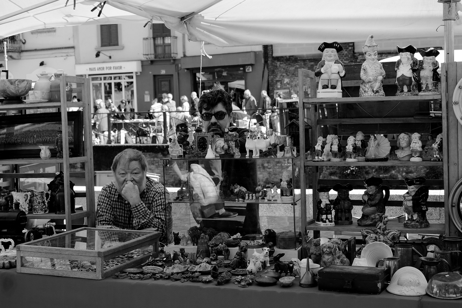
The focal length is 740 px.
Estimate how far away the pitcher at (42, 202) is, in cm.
443.3
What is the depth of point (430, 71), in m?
3.361
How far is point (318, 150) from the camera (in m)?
3.524
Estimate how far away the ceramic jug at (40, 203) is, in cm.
443.3
